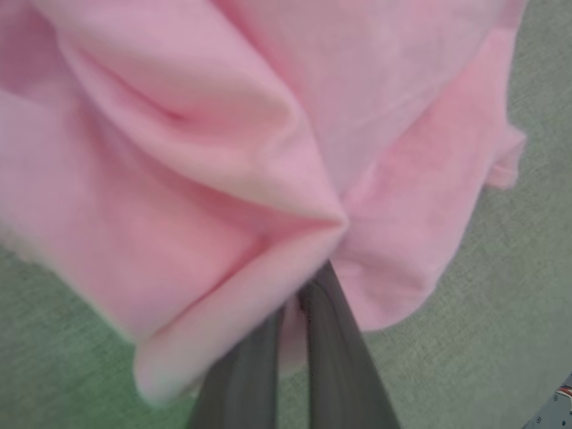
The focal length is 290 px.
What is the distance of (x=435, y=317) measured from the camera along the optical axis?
0.364 ft

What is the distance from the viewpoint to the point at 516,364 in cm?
12.1

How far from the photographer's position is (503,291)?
118 mm

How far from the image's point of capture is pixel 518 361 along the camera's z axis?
4.79 inches

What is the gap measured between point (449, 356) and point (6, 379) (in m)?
0.15

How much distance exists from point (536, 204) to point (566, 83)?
0.200ft

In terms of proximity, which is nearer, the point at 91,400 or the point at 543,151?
the point at 91,400

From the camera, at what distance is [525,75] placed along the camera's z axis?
12.3 centimetres

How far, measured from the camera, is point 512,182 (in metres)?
0.12

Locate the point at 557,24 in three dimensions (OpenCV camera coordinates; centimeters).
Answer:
(12.9, -9.0, 12.9)

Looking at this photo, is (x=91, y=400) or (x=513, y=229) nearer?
(x=91, y=400)

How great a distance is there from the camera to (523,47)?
12.4 cm

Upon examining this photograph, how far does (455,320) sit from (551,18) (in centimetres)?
14.7

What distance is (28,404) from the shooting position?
3.13 inches

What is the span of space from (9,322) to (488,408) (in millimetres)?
173

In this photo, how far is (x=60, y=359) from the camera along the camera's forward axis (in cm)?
8.2

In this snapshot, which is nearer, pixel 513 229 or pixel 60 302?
pixel 60 302

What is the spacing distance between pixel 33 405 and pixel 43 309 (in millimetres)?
28

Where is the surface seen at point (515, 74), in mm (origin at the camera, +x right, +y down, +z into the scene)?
(100, -61, 122)

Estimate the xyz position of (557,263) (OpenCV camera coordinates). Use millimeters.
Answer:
(118, 22, 125)

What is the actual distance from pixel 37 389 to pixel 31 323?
0.76 inches
